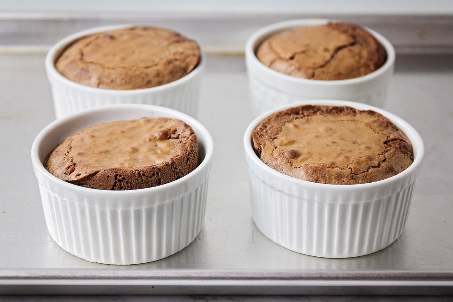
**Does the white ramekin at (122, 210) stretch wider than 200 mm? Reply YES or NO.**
NO.

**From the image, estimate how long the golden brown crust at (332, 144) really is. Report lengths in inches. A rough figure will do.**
3 in.

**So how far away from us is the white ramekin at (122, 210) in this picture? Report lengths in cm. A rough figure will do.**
41 cm.

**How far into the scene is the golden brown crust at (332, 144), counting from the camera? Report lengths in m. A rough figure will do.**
0.44 m.

